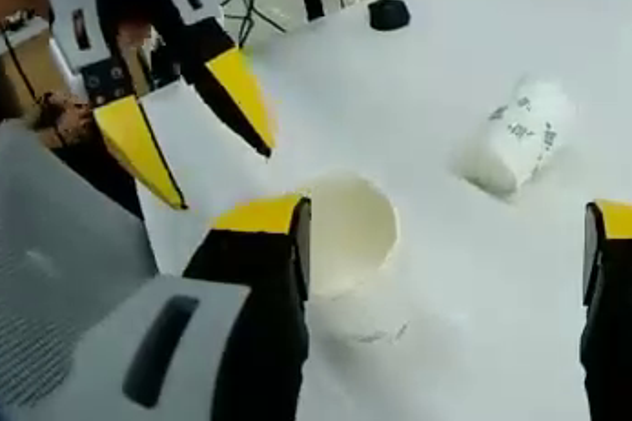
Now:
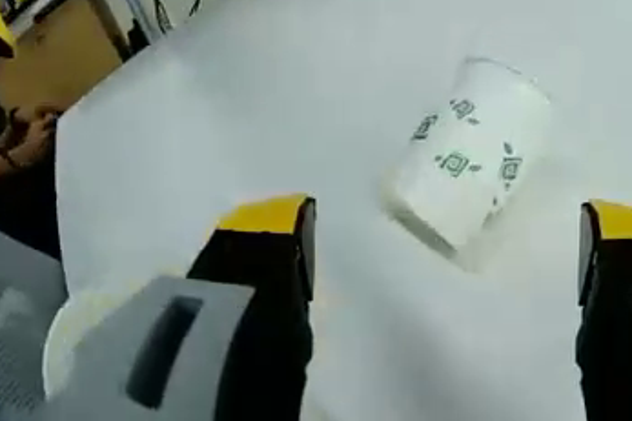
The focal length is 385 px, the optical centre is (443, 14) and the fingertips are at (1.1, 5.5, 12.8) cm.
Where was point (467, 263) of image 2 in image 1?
[518, 201]
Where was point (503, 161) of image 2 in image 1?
[544, 133]
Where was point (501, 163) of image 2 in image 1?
[546, 133]
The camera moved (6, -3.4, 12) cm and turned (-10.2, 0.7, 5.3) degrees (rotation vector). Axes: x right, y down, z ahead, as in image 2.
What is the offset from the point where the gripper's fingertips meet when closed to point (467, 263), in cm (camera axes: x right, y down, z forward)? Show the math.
Same point in image 1: (518, 201)
Lens distortion: large, but it mostly cancels out here
Without the rotation = (518, 201) rotated by (10.2, -0.7, -5.3) degrees = (521, 115)
Shift in y = 115 - 263 = -148 px
Pixels from centre = 115 - 14 = 101 px
Depth = (focal length * move down - pixels from centre * move ahead) / shift = (385 * (-3.4) - 101 * 12) / (-148) = (-1309 - 1212) / (-148) = -2521 / (-148) = 17.0 cm
Right of the camera: about 1.2 cm
Down from the camera: about 13.0 cm
Offset = (right, down, depth) - fingertips = (1.2, 13.0, 17.0) - (1.1, 5.5, 12.8) = (0.1, 7.5, 4.2) cm
Is that point where the fingertips would close? no
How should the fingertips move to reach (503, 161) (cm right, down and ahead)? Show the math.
Same point in image 1: (544, 133)
Lens distortion: small
Without the rotation = (544, 133) rotated by (10.2, -0.7, -5.3) degrees = (543, 52)
Shift in y = 52 - 161 = -109 px
Pixels from centre = 52 - 14 = 38 px
Depth = (focal length * move down - pixels from centre * move ahead) / shift = (385 * (-3.4) - 38 * 12) / (-109) = (-1309 - 456) / (-109) = -1765 / (-109) = 16.2 cm
Right of the camera: about 2.7 cm
Down from the camera: about 6.6 cm
Offset = (right, down, depth) - fingertips = (2.7, 6.6, 16.2) - (1.1, 5.5, 12.8) = (1.6, 1.1, 3.4) cm
Is that point where the fingertips would close? no
